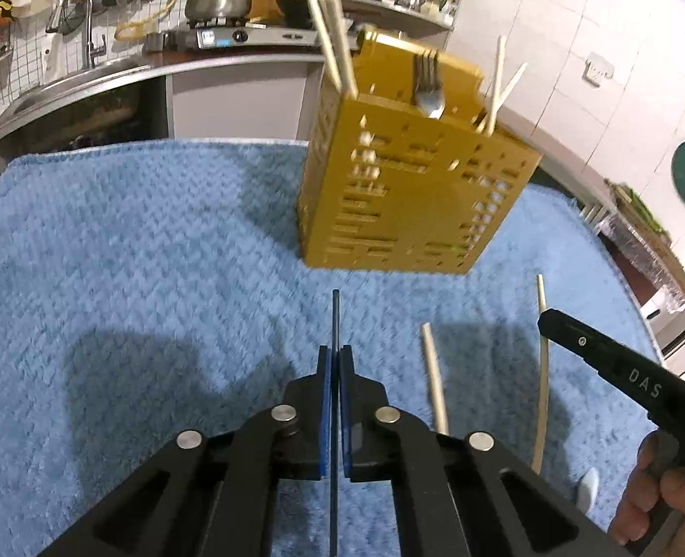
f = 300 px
Distance to the spot at pixel (510, 50) exceeds distance to the spot at pixel (302, 425) by how much? Reply in plain English. -> Depth-wise, the spot at pixel (510, 50) exceeds the spot at pixel (302, 425) by 96.0 centimetres.
Please report the distance between the lens and the spot at pixel (400, 193). Reply in plain English. -> The distance between the lens and the spot at pixel (400, 193) is 18.0 centimetres.
What's the camera depth reading for the spot at pixel (152, 279)? Reply in plain English. -> The estimated depth of the spot at pixel (152, 279) from the camera is 17.8 centimetres.
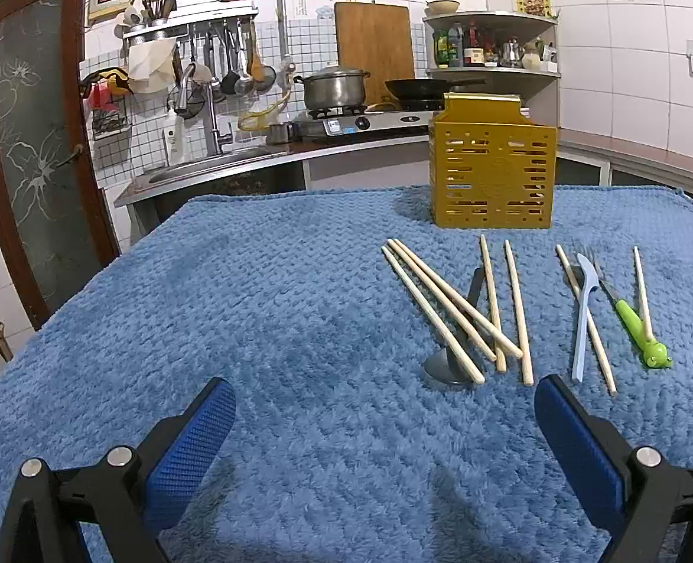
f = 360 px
Distance to the spot at pixel (620, 55) exceeds distance to the spot at pixel (308, 333) by how much? Reply in plain English. -> Depth-wise, the spot at pixel (620, 55) exceeds the spot at pixel (308, 333) by 85.0 centimetres.
Please report the distance between the lens and the spot at pixel (563, 215). Reply in plain English. -> The distance between the lens and the spot at pixel (563, 215) is 44.4 centimetres.
What's the camera depth reading for the spot at pixel (644, 404)? Reply in plain English. -> The estimated depth of the spot at pixel (644, 404) from the camera is 15.9 centimetres.
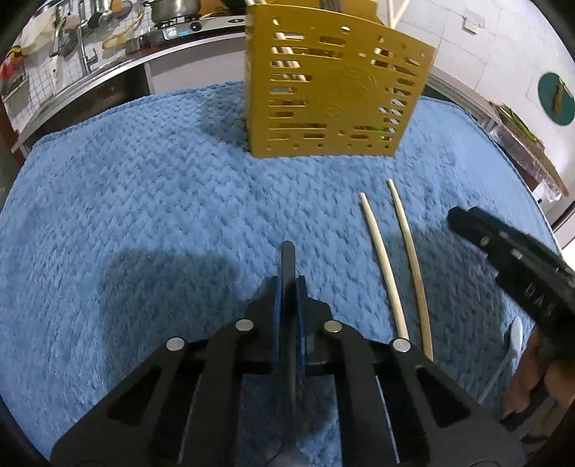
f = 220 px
Distance to the spot at pixel (436, 80) exceeds distance to the spot at pixel (208, 315) by how much? Reply in plain English. -> Depth-wise, the spot at pixel (436, 80) exceeds the spot at pixel (208, 315) by 52.4 centimetres.
Please report the distance between the lens and the spot at pixel (274, 126). Reply in plain English. -> The distance between the lens and the spot at pixel (274, 126) is 16.0 centimetres.
What's the camera depth reading for the spot at pixel (452, 257)? Reply in plain English. -> The estimated depth of the spot at pixel (452, 257) from the camera is 14.6 centimetres.
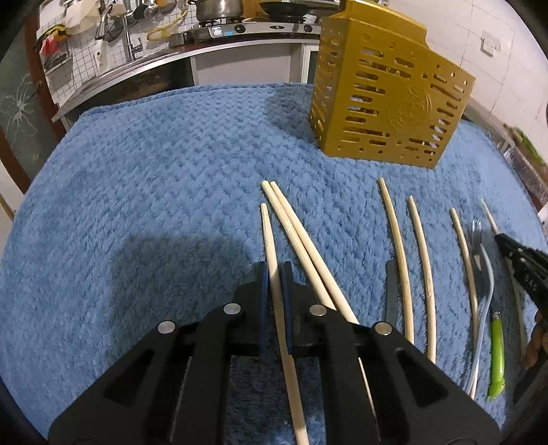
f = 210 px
Distance to the spot at pixel (362, 129) exceeds distance to the spot at pixel (227, 301) by how much? Reply in plain English. -> Depth-wise, the spot at pixel (362, 129) exceeds the spot at pixel (227, 301) by 5.2 centimetres.
Please report the distance between the lens and the spot at pixel (159, 283). Reply in plain English. -> The distance between the lens and the spot at pixel (159, 283) is 11.4 centimetres.
What's the camera depth reading for the spot at pixel (390, 104)? Reply in plain English. -> The estimated depth of the spot at pixel (390, 104) from the camera is 13.9 centimetres.
